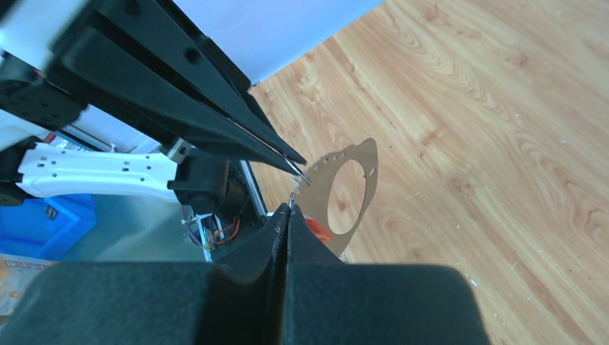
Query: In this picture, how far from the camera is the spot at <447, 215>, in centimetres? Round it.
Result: About 41 centimetres
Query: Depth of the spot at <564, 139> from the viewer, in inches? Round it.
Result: About 16 inches
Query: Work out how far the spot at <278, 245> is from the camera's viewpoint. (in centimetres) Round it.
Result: About 9 centimetres
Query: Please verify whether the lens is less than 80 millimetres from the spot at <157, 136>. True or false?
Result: False
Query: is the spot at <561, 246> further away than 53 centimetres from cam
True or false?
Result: False
